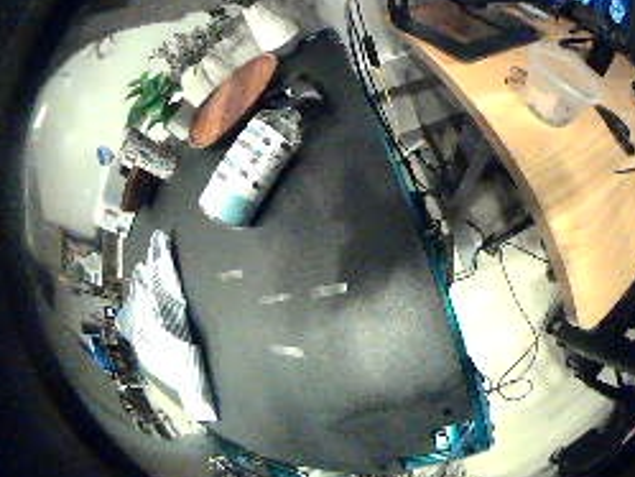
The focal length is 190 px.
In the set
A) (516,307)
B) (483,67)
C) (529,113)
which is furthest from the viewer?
(516,307)

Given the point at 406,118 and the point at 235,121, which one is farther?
the point at 406,118

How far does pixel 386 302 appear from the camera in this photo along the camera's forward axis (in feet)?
0.57

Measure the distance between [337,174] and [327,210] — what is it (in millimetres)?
45

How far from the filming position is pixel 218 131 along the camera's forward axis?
315 millimetres

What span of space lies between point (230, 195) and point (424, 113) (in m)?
0.94

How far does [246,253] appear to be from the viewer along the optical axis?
0.27m

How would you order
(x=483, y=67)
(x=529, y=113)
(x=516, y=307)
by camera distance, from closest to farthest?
(x=529, y=113) < (x=483, y=67) < (x=516, y=307)

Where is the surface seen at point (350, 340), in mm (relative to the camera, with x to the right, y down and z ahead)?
(28, 104, 184)

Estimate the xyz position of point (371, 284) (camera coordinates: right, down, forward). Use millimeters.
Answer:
(50, 46, 182)

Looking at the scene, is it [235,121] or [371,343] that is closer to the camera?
[371,343]

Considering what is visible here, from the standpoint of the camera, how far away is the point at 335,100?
9.65 inches

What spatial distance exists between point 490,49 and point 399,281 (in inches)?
16.27

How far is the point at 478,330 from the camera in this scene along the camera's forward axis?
688 mm

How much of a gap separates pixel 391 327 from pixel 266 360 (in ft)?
0.54

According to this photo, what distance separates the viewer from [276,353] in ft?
0.73

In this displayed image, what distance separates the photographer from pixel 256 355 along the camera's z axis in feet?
0.78

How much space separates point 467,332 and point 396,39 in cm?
127.8

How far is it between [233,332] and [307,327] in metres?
0.13

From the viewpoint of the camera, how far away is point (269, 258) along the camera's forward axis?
24.6cm

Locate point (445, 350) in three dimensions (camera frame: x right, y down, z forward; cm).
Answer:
(10.7, 11.0, 13.9)

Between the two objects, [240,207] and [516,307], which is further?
[516,307]

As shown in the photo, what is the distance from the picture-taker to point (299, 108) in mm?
217
